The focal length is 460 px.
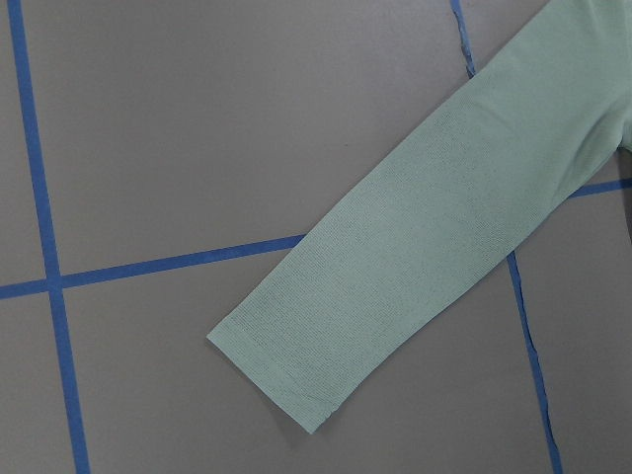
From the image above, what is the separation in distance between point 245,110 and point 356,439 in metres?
0.303

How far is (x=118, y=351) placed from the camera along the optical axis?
36.2 cm

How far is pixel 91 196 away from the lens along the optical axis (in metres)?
0.371

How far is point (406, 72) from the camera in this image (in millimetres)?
444

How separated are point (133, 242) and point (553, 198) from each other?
398 mm

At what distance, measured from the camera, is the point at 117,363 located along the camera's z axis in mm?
361

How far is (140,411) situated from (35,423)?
0.076 m

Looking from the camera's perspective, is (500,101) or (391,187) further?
(500,101)

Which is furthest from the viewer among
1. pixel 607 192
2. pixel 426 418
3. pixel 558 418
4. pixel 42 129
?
pixel 607 192

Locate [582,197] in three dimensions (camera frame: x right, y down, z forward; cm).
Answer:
(27.2, -4.4, 46.9)

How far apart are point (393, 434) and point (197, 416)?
168 mm

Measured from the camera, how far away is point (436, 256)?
1.399ft

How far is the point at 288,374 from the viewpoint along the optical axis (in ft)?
1.263

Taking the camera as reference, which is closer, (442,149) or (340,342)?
(340,342)

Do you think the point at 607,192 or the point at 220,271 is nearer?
the point at 220,271

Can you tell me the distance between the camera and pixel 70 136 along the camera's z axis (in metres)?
0.372

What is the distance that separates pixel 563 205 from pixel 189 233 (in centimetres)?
36.6

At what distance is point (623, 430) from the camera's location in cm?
44.9

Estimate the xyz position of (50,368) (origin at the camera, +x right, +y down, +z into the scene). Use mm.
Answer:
(-203, 99, 350)

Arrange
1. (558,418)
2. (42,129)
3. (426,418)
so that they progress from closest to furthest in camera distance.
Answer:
1. (42,129)
2. (426,418)
3. (558,418)

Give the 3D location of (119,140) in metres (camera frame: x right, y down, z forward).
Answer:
(-0.163, -0.082, 0.380)

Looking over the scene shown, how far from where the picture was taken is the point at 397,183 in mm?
427
